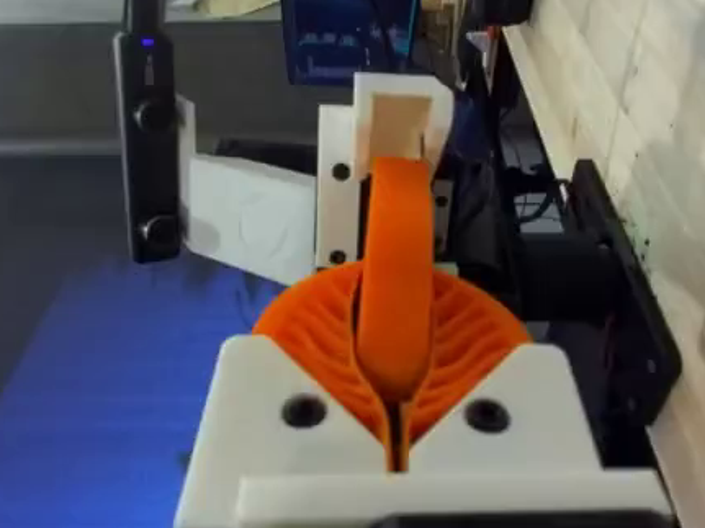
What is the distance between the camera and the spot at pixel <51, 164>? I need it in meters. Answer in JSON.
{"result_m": 3.13}
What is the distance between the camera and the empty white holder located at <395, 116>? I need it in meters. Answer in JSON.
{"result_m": 0.20}
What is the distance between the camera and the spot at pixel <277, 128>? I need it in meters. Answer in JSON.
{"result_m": 3.10}
